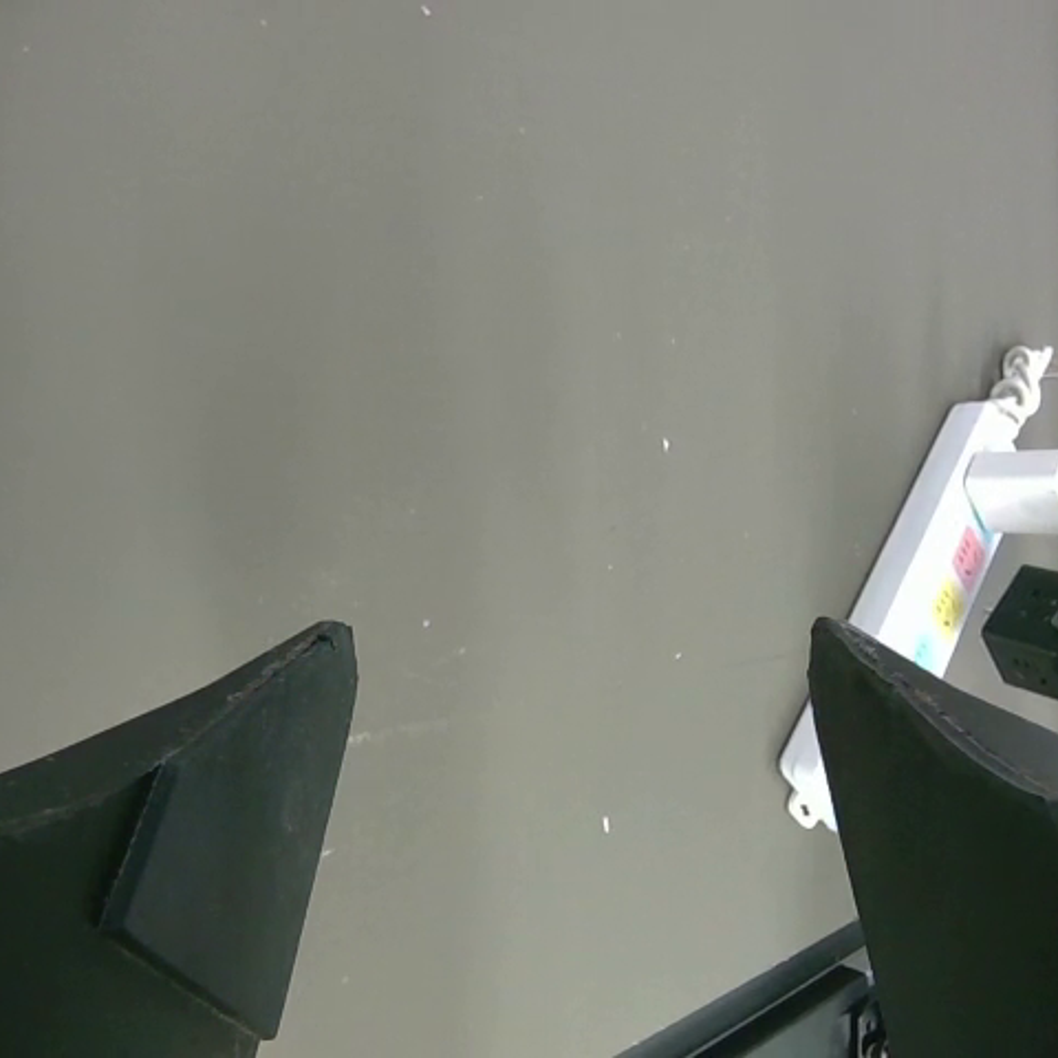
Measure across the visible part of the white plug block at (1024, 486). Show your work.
True size ~ 5.4 cm
Endpoints: (1024, 452), (1024, 532)
Size in the image = 532 - 452 = 80 px
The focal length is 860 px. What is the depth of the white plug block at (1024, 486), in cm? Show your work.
Depth = focal length * true size / size in the image = 860 * 5.4 / 80 = 58.0 cm
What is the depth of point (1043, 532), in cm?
55.2
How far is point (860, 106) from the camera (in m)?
0.527
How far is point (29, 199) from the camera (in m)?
0.252
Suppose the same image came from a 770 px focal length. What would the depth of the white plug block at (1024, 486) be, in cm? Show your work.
Depth = focal length * true size / size in the image = 770 * 5.4 / 80 = 52.0 cm
